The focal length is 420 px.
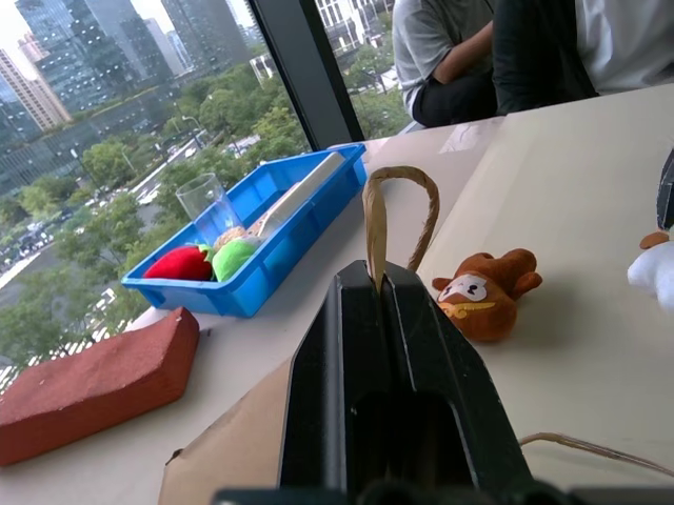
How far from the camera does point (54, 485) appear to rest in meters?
0.386

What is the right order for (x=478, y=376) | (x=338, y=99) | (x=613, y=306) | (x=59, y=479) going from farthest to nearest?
1. (x=338, y=99)
2. (x=59, y=479)
3. (x=613, y=306)
4. (x=478, y=376)

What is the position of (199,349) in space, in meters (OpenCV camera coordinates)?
(-0.149, 0.102, 0.464)

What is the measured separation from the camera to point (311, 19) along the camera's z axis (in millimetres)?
1080

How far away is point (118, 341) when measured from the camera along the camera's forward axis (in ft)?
1.541

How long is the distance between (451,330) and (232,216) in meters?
0.544

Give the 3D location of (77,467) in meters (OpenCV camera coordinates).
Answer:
(-0.240, 0.197, 0.392)

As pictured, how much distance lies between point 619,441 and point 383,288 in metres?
0.212

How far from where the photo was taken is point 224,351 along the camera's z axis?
444 mm

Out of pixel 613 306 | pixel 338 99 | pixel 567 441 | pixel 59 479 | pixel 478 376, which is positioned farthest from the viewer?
pixel 338 99

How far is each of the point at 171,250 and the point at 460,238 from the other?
0.388 m

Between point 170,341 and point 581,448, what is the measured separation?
361 millimetres

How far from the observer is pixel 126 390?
39.3 centimetres

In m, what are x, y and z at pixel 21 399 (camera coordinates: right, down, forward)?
(-0.324, 0.147, 0.434)

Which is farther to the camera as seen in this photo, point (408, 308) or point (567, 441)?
point (567, 441)

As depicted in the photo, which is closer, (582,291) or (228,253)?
(582,291)

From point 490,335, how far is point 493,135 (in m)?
0.476

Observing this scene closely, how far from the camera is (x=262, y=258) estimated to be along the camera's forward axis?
1.551 feet

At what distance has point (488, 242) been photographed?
40.2cm

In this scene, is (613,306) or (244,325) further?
(244,325)

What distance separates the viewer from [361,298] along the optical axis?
0.074 metres

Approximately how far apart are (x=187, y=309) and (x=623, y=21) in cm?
92.8

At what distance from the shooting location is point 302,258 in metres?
0.530
